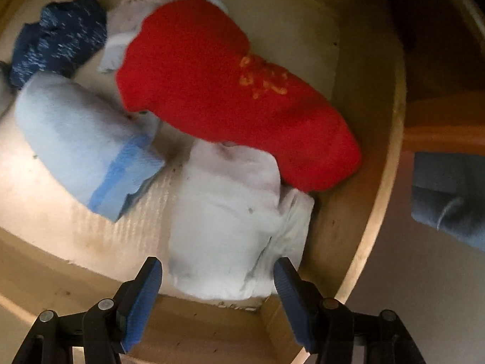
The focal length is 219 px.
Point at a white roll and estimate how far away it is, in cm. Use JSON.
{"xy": [229, 226], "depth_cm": 12.1}
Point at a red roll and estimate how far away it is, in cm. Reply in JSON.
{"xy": [218, 81], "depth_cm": 8.8}
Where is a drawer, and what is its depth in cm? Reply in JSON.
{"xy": [371, 184], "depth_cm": 9.6}
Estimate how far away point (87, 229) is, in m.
0.142
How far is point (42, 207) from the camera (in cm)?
13.5
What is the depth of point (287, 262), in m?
0.114
